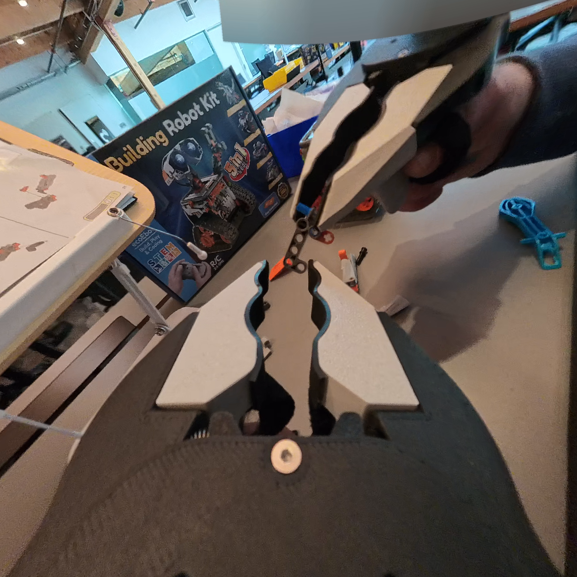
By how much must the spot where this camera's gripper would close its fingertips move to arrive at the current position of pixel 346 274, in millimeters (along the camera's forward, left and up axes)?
(114, -63, 0)

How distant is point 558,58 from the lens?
165 millimetres

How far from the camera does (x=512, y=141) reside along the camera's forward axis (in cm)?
18.2

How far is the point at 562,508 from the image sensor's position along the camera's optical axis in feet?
0.40

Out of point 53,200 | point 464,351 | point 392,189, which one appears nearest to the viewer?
point 392,189

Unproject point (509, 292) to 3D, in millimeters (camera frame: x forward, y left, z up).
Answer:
(203, -185, -3)

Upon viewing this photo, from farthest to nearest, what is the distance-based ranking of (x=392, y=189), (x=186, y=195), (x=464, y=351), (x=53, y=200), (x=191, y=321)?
1. (x=186, y=195)
2. (x=53, y=200)
3. (x=464, y=351)
4. (x=392, y=189)
5. (x=191, y=321)

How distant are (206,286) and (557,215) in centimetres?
44.6

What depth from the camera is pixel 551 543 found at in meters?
0.12

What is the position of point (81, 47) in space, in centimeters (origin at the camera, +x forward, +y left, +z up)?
(474.1, 405.2, 472.9)

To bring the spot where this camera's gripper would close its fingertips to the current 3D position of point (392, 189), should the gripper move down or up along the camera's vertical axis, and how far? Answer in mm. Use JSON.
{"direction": "up", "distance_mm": 46}

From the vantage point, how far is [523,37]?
1.34 metres

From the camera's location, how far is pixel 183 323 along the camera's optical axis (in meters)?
0.09

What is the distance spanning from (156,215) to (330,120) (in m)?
0.29

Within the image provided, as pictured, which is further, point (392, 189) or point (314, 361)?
point (392, 189)

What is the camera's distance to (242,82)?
4989 mm

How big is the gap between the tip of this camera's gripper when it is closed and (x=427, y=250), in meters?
0.19

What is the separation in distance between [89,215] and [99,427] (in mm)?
246

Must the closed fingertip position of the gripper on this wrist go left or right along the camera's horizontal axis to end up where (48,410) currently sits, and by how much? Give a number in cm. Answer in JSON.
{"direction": "left", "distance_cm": 37.3}

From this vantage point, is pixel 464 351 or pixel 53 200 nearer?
pixel 464 351

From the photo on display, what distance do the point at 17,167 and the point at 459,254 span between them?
447 millimetres

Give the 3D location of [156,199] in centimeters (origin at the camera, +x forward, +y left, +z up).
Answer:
(34.7, 19.0, 12.7)

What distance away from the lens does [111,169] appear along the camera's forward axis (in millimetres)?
287

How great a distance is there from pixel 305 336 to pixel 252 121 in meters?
0.39

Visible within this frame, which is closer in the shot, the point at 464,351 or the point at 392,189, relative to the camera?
the point at 392,189

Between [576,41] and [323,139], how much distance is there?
0.19 metres

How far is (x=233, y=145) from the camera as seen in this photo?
16.04 inches
